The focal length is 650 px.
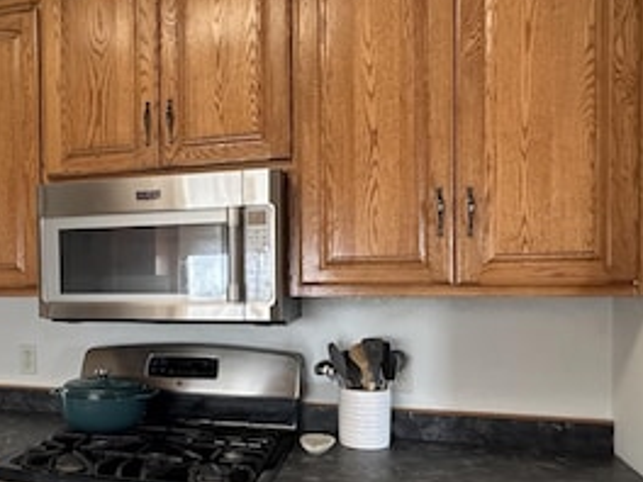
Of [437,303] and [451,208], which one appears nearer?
[451,208]

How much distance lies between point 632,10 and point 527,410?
107 cm

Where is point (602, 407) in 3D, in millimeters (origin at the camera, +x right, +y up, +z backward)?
(755, -486, -2045)

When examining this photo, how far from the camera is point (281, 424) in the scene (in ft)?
6.69

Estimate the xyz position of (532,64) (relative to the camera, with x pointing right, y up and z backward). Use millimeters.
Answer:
(472, 413, -1778)

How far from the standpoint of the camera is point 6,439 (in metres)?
1.84

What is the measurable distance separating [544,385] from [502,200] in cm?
63

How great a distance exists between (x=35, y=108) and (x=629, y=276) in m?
1.70

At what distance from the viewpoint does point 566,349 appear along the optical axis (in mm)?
2068

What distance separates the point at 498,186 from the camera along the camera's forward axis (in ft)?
5.82

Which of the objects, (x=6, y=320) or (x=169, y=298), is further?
(x=6, y=320)

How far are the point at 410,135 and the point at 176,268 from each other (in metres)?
0.72

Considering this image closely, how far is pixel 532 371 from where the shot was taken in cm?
207

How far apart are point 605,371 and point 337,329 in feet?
2.43

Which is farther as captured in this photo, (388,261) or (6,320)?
(6,320)

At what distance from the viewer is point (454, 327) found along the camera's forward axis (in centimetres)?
209

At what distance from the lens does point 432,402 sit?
2082mm

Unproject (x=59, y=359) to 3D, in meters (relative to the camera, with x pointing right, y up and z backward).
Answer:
(-0.99, -0.45, -2.26)

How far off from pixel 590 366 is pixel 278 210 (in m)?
1.00

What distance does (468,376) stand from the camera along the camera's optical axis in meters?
2.08

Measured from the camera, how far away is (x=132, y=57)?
6.25 ft
